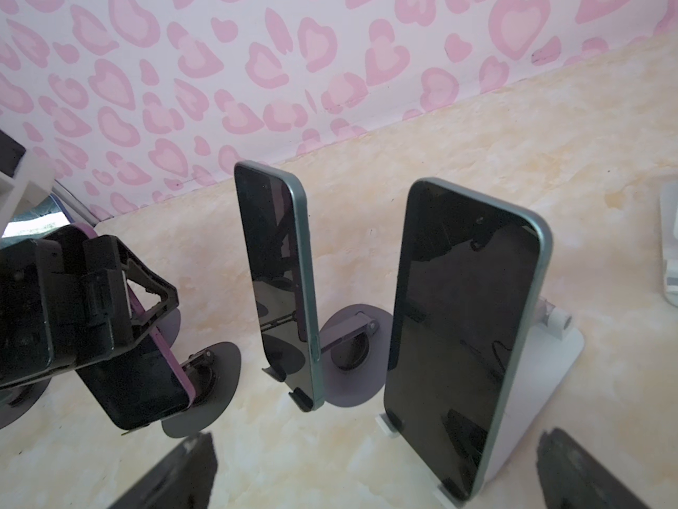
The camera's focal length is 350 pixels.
what is distance between the white stand at (x=546, y=375) and the purple-edged phone at (x=138, y=391) Taking depth into account, the white stand at (x=546, y=375) and the purple-edged phone at (x=138, y=391) are 289 millimeters apart.
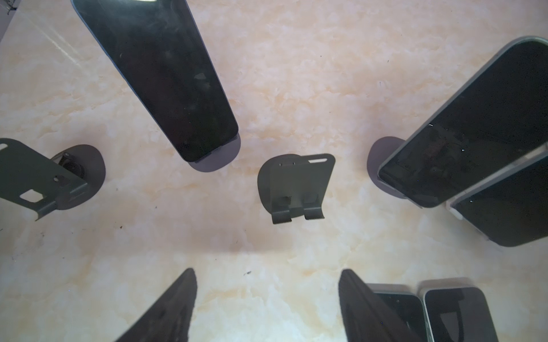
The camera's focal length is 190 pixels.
what is distance between the empty dark stand at (x=296, y=183) and the spot at pixel (x=224, y=222) Taking depth into account, the empty dark stand at (x=296, y=183) and the spot at pixel (x=224, y=222) are 121 millimeters apart.
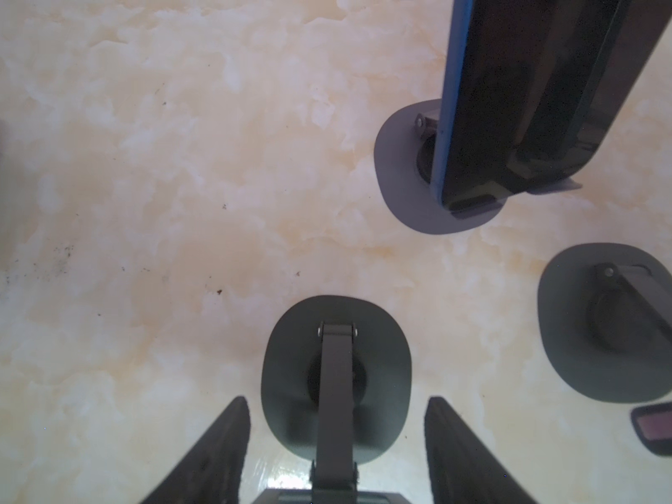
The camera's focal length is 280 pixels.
what is distance between the dark stand at (x=337, y=349) and the blue-edged phone at (x=523, y=99) Taking depth into account, the dark stand at (x=337, y=349) and the blue-edged phone at (x=523, y=99) are 121 millimeters apart.
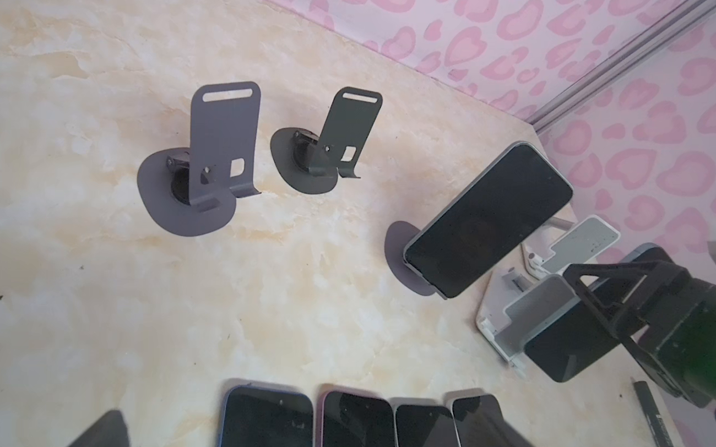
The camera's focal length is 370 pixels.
what is distance between the phone at (x=554, y=349) and the spot at pixel (x=98, y=118) Taking depth into account, the phone at (x=554, y=349) and the spot at pixel (x=98, y=118) are 464 millimeters apart.
